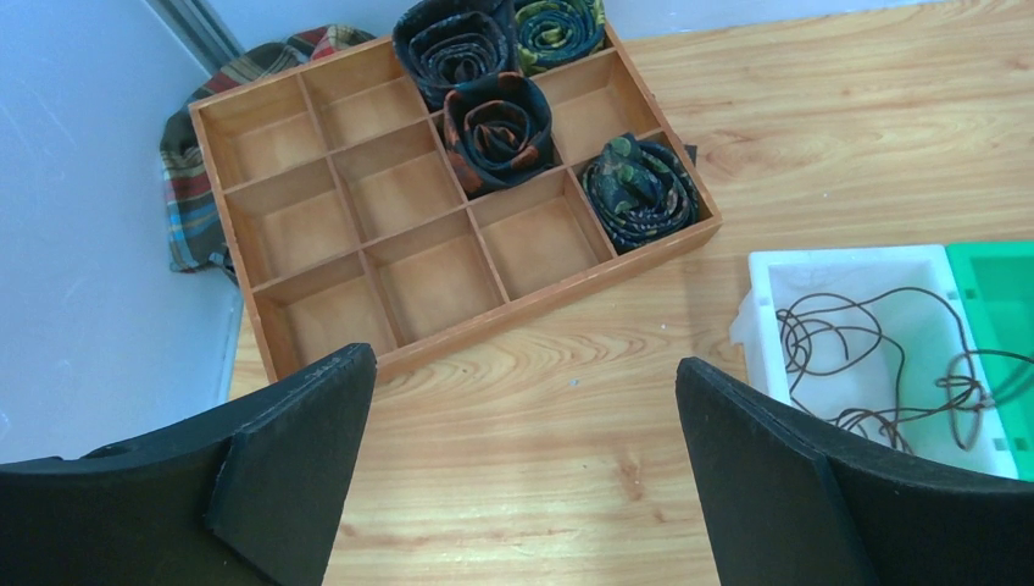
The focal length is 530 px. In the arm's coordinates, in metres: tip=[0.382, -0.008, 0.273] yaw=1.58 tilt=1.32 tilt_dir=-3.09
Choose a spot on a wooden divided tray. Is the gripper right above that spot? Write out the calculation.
Wooden divided tray: pixel (404, 267)
Where the gripper would land: (574, 477)
Error right in the picture ≈ -0.134 m
Error up in the picture ≈ 0.156 m
Picture right, in the arm's axes = (cos(yaw), sin(yaw)) = (cos(1.58), sin(1.58)) = (-0.009, 1.000)
Picture up, in the arm's axes = (-sin(yaw), cos(yaw)) = (-1.000, -0.009)
Move = error right × picture right + error up × picture up = -0.134 × (-0.009, 1.000) + 0.156 × (-1.000, -0.009) = (-0.155, -0.135) m
Target = tip + move = (0.382, -0.008) + (-0.155, -0.135) = (0.227, -0.143) m
Distance to move = √((-0.155)² + (-0.135)²) = 0.206 m
Lined up (within 0.02 m)? 0.206 ≥ 0.02, so no
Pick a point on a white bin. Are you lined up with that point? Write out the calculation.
White bin: pixel (856, 274)
Where the gripper would land: (574, 477)
Error right in the picture ≈ 0.196 m
Error up in the picture ≈ 0.124 m
Picture right, in the arm's axes = (cos(yaw), sin(yaw)) = (cos(1.58), sin(1.58)) = (-0.009, 1.000)
Picture up, in the arm's axes = (-sin(yaw), cos(yaw)) = (-1.000, -0.009)
Move = error right × picture right + error up × picture up = 0.196 × (-0.009, 1.000) + 0.124 × (-1.000, -0.009) = (-0.126, 0.195) m
Target = tip + move = (0.382, -0.008) + (-0.126, 0.195) = (0.256, 0.187) m
Distance to move = √((-0.126)² + 0.195²) = 0.232 m
Lined up (within 0.02 m)? 0.232 ≥ 0.02, so no
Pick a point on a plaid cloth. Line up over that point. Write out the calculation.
Plaid cloth: pixel (199, 249)
Where the gripper would land: (574, 477)
Error right in the picture ≈ -0.315 m
Error up in the picture ≈ 0.176 m
Picture right, in the arm's axes = (cos(yaw), sin(yaw)) = (cos(1.58), sin(1.58)) = (-0.009, 1.000)
Picture up, in the arm's axes = (-sin(yaw), cos(yaw)) = (-1.000, -0.009)
Move = error right × picture right + error up × picture up = -0.315 × (-0.009, 1.000) + 0.176 × (-1.000, -0.009) = (-0.173, -0.317) m
Target = tip + move = (0.382, -0.008) + (-0.173, -0.317) = (0.209, -0.325) m
Distance to move = √((-0.173)² + (-0.317)²) = 0.361 m
Lined up to begin with (within 0.02 m)? 0.361 ≥ 0.02, so no
